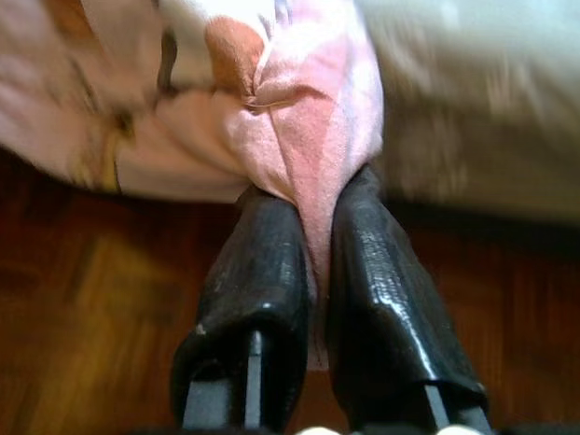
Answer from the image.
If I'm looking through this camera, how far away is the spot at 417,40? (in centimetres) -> Roughly 42.6cm from the viewpoint.
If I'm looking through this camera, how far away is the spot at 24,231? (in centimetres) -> Roughly 83.0cm from the viewpoint.
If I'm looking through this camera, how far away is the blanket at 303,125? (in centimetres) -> Roughly 7.6cm from the viewpoint.
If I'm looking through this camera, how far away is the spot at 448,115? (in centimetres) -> Roughly 46.6cm from the viewpoint.
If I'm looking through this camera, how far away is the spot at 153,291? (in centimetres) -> Roughly 79.6cm from the viewpoint.
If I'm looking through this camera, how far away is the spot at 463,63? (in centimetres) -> Roughly 43.3cm from the viewpoint.
